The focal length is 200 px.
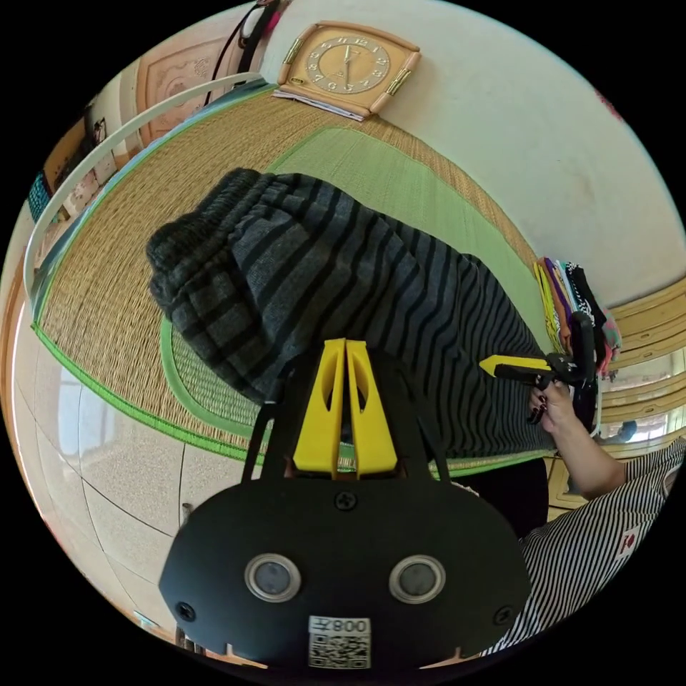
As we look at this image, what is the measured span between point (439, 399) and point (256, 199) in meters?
0.328

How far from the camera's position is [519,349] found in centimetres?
37.6

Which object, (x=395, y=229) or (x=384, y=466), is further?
(x=395, y=229)

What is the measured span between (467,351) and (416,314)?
0.131 meters

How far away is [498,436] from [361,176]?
58.0cm

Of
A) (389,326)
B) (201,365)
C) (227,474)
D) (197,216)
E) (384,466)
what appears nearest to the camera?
(384,466)

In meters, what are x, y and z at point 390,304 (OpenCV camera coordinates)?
(0.057, -0.055, 0.241)

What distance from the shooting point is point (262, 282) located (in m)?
0.153

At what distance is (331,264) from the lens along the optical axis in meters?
0.185

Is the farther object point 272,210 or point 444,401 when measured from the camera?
point 444,401

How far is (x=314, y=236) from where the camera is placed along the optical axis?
186mm

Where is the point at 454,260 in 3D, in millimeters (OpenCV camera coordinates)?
(178, -143, 277)

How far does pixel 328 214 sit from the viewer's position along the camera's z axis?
19.2cm

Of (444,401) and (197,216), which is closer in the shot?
(197,216)

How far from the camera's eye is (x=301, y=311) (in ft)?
0.556

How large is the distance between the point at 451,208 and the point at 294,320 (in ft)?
1.847

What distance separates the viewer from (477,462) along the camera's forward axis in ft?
0.948

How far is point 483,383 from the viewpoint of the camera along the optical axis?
29.9 centimetres

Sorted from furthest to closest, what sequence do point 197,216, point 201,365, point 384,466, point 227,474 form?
1. point 227,474
2. point 201,365
3. point 197,216
4. point 384,466

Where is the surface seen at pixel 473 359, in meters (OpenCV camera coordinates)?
(0.218, 0.018, 0.297)

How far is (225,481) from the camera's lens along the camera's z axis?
0.594 meters

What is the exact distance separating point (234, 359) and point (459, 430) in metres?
0.296

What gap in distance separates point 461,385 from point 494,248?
53.6 cm
